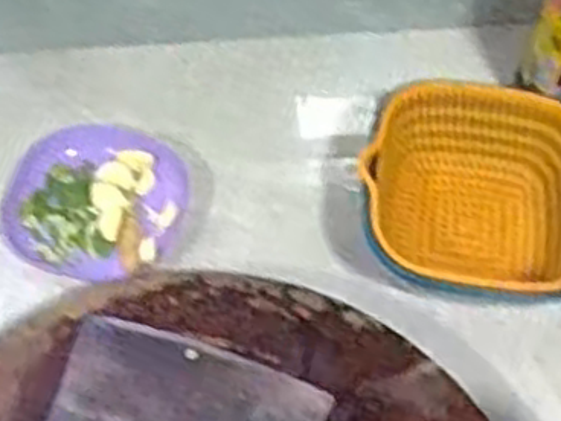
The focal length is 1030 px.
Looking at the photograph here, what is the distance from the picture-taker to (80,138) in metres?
0.824

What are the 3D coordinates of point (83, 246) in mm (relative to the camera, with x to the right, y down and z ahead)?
(-149, 27, 779)

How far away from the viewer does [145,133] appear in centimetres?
83.3

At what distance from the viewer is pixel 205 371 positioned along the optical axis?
2.193 ft

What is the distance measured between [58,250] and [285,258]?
171 mm

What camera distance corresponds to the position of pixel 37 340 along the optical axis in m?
0.687

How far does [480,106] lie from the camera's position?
785 millimetres

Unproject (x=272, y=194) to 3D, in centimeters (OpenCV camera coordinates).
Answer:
(-0.7, -1.3, 81.3)

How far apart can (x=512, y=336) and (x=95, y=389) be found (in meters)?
0.306

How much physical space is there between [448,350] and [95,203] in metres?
0.289

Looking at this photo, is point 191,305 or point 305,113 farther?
point 305,113

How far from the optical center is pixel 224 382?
663 mm

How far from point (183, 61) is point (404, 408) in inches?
15.00

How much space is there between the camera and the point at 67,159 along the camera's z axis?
0.812 meters

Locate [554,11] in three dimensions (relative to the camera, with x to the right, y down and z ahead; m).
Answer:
(0.207, -0.151, 0.770)

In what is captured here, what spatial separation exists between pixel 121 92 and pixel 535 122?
34.1 cm

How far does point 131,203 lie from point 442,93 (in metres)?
0.253

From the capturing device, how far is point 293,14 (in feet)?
2.910

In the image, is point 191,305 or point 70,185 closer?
point 191,305

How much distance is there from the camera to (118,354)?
2.229 feet

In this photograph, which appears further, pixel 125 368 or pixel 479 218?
pixel 479 218
